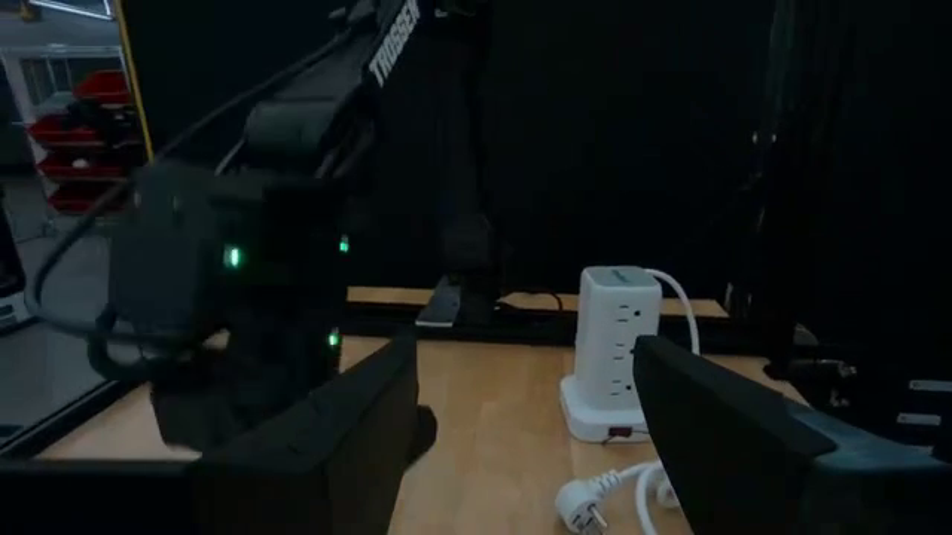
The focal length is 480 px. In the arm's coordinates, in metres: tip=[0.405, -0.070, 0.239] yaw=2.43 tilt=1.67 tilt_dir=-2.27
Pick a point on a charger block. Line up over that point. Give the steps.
Charger block: at (619, 294)
Where the gripper would land: below the picture
Gap right in the picture: about 0.110 m
Gap up in the picture: about 0.294 m
Picture right, in the arm's axes = (cos(yaw), sin(yaw)) = (cos(2.43), sin(2.43)) = (-0.757, 0.653)
Picture up, in the arm's axes = (-sin(yaw), cos(yaw)) = (-0.653, -0.757)
Move = gap right * picture right + gap up * picture up = 0.110 * (-0.757, 0.653) + 0.294 * (-0.653, -0.757) = (-0.275, -0.151) m
New position = tip + move = (0.405, -0.070) + (-0.275, -0.151) = (0.130, -0.221) m
Length of the move = sqrt((-0.275)^2 + (-0.151)^2) = 0.314 m
Already lined up (within 0.02 m)? 0.314 >= 0.02, so no
